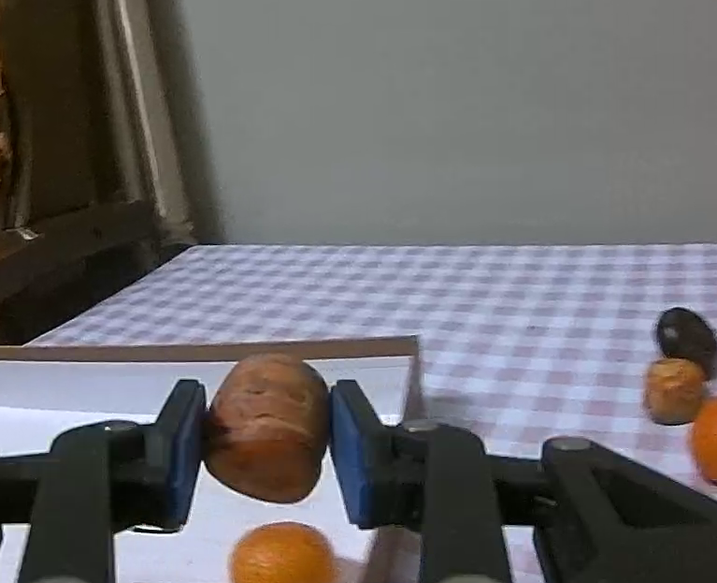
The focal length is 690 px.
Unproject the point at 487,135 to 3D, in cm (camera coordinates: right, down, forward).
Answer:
(11.9, -13.9, 61.5)

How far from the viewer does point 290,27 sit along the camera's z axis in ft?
2.198

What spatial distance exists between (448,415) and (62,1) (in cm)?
60.9

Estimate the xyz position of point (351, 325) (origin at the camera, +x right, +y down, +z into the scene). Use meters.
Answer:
(-0.004, 0.024, 0.492)

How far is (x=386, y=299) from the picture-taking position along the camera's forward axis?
530 millimetres

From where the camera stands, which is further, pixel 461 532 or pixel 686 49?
pixel 686 49

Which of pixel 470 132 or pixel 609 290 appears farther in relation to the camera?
pixel 470 132

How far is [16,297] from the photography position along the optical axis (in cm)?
60.1

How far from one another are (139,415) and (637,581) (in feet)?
1.207

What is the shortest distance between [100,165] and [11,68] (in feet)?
0.500

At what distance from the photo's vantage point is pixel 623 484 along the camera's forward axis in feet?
0.280

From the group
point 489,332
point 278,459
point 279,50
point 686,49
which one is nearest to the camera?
point 278,459

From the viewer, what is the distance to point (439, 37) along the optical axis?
1.975 ft

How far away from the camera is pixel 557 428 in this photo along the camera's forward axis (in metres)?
0.329

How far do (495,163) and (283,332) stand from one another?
0.261m

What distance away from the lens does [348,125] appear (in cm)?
67.8

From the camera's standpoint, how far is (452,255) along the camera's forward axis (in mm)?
602

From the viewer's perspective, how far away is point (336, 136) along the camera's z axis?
2.261ft

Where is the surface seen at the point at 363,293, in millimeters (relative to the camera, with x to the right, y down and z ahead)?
(4, 1, 548)

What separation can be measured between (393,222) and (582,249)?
204 millimetres

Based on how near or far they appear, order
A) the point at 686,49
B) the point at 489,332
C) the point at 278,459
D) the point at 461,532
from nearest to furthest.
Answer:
1. the point at 461,532
2. the point at 278,459
3. the point at 489,332
4. the point at 686,49

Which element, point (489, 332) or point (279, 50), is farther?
point (279, 50)

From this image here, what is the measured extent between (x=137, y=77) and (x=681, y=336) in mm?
618
